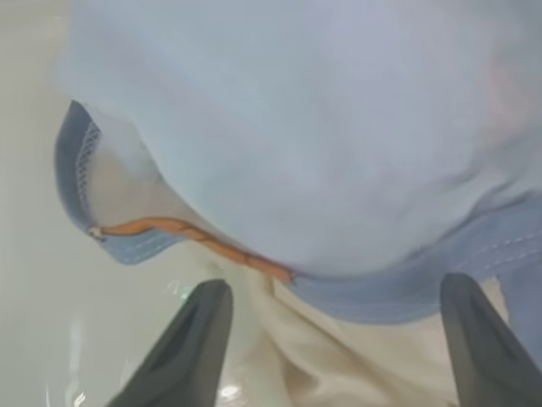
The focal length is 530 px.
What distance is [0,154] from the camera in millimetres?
182

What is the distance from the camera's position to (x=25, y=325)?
0.613 ft

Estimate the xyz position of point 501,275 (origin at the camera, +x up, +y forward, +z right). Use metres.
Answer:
(-0.015, 0.101, 0.046)

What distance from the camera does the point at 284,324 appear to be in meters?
0.122

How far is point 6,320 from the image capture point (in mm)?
188

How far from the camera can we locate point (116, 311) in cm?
18.2

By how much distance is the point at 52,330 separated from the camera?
0.609 ft

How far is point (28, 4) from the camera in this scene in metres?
0.160

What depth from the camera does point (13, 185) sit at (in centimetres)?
18.4

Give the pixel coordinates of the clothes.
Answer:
(352, 70)

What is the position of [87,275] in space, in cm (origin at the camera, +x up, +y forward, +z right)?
(-2.4, 18.3, -5.9)
